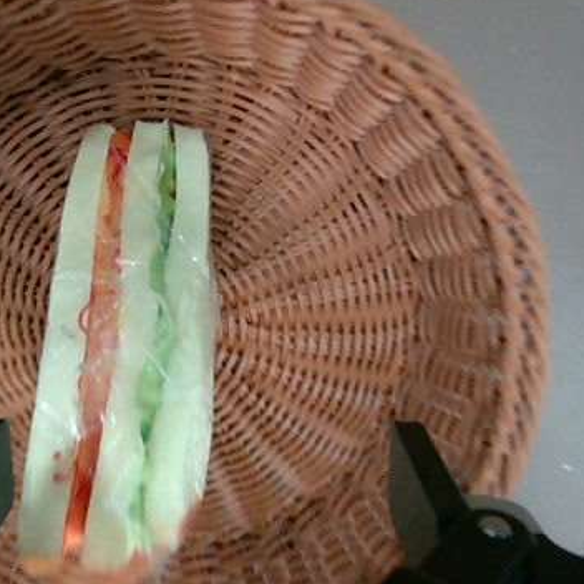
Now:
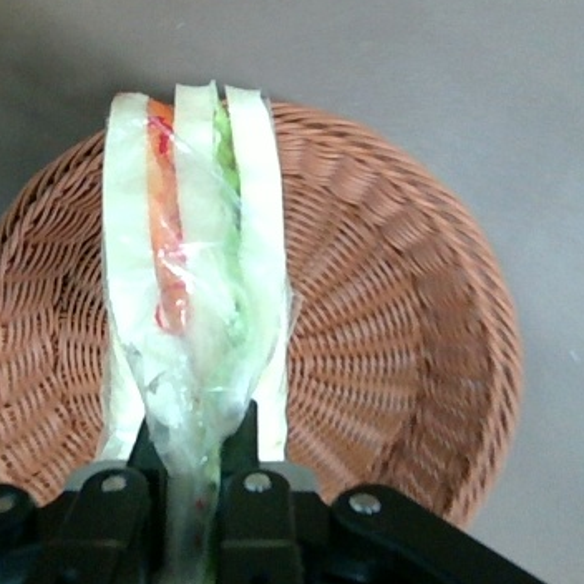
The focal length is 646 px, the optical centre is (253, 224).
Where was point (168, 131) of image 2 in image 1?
moved
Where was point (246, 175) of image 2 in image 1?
moved
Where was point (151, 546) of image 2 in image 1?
on the gripper
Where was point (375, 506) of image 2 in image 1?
on the gripper
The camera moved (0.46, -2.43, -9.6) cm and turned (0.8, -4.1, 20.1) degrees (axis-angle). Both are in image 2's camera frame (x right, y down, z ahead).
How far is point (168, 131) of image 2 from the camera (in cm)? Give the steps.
Same point in image 1: it moved, so can't triangulate
Depth by eye ≈ 14.9 cm
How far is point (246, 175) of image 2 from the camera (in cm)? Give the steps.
Same point in image 1: it moved, so can't triangulate
Depth by eye ≈ 14.7 cm
